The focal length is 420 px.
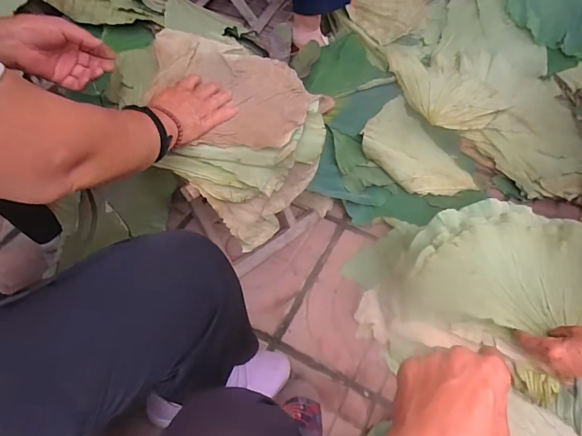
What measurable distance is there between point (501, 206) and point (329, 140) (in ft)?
1.373

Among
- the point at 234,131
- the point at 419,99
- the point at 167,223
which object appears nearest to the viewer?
the point at 234,131

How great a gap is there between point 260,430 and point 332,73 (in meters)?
1.000

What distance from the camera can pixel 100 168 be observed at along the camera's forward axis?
0.387 meters

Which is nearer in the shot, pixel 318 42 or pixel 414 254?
pixel 414 254

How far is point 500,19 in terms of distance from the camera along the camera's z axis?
3.894 ft

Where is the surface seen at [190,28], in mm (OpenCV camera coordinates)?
(-215, -407, 913)

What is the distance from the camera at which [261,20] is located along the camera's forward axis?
1.405 metres

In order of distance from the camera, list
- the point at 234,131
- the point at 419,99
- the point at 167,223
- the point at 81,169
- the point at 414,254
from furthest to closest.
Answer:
the point at 419,99 → the point at 167,223 → the point at 414,254 → the point at 234,131 → the point at 81,169

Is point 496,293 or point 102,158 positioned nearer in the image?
point 102,158

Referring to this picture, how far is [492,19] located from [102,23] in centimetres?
102.0

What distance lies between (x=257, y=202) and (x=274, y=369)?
29.3 cm

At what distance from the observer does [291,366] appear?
753 mm

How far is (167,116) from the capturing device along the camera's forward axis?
542mm

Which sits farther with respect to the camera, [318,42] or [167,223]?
[318,42]

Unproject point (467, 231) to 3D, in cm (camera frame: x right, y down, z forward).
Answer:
(31.6, 2.5, 76.3)

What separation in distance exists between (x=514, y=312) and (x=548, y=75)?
0.791 meters

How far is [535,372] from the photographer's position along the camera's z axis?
663 mm

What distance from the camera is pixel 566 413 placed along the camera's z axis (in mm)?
712

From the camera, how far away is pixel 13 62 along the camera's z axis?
0.538 m

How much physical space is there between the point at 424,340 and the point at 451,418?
485mm

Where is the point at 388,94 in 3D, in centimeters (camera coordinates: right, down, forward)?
(25.3, -32.2, 110.6)

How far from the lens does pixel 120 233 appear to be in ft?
2.613
